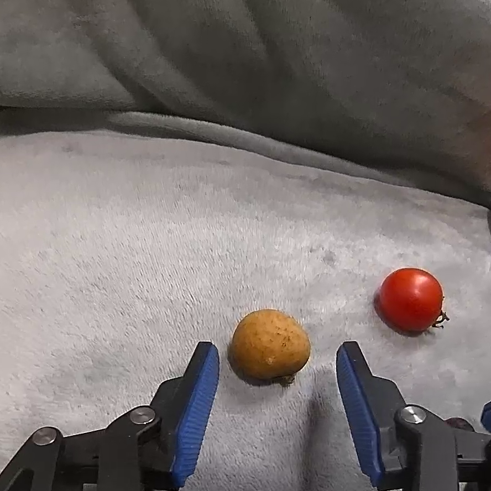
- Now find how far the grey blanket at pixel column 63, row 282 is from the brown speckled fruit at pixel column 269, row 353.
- 9.2 cm
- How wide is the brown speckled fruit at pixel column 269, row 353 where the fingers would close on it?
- 2.9 cm
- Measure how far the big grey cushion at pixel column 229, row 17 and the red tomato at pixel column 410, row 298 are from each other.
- 18.5 cm
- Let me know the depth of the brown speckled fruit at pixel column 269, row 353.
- 11.6 cm
